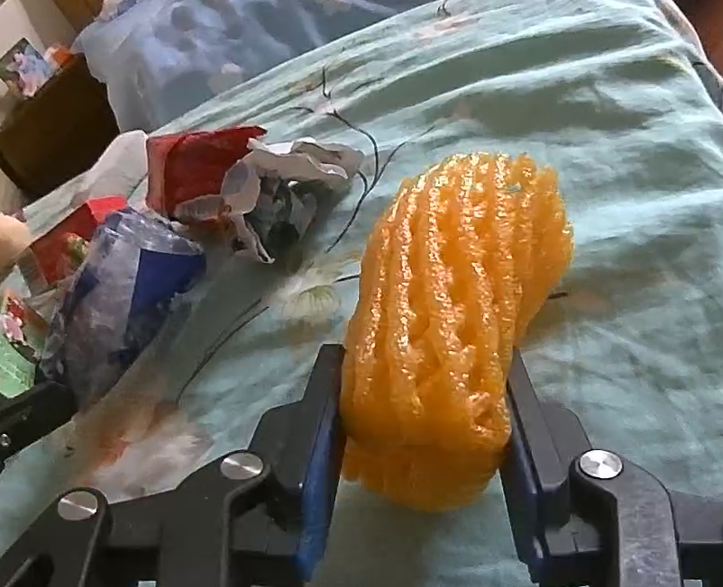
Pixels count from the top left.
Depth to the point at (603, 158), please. 18.1 centimeters
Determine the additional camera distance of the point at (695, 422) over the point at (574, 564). 4.8 centimeters
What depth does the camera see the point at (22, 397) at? 20.2 centimeters
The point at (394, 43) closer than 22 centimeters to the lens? No
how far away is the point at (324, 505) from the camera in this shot 8.6 centimeters
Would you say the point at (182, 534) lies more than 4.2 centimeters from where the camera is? Yes
